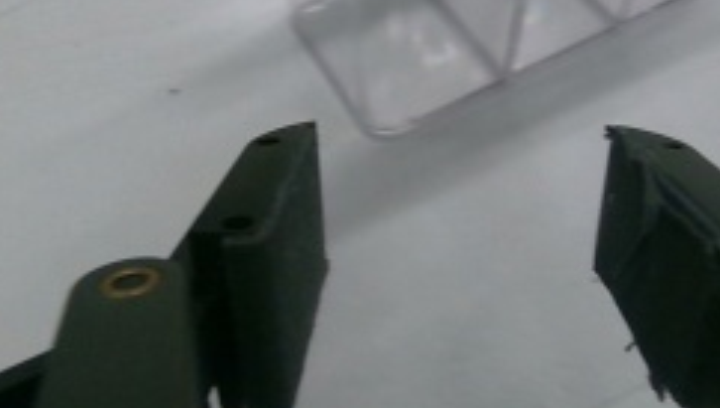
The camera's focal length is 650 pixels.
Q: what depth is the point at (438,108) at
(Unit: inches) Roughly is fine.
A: 7
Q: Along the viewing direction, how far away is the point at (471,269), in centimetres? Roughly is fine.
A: 16
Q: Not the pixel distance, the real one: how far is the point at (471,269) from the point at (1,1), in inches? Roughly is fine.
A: 7
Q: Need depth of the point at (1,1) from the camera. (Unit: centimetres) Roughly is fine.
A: 21
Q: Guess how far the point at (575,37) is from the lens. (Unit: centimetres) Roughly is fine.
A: 19
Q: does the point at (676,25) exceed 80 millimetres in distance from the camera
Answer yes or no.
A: Yes.
